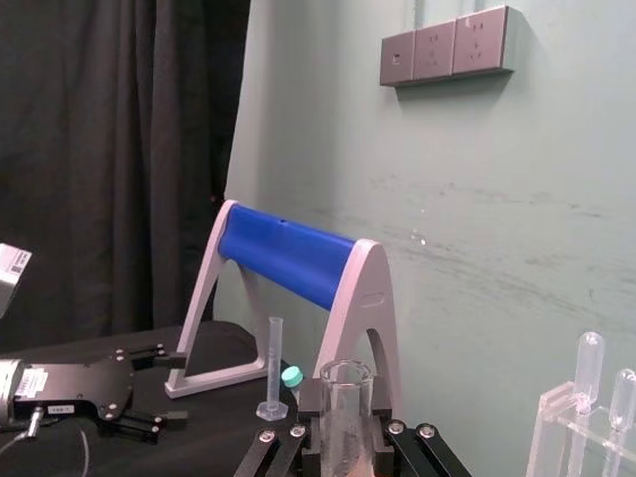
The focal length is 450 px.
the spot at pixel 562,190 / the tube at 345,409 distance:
59cm
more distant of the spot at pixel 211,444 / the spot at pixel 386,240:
The spot at pixel 386,240
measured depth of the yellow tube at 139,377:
Not in view
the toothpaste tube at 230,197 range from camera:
Not in view
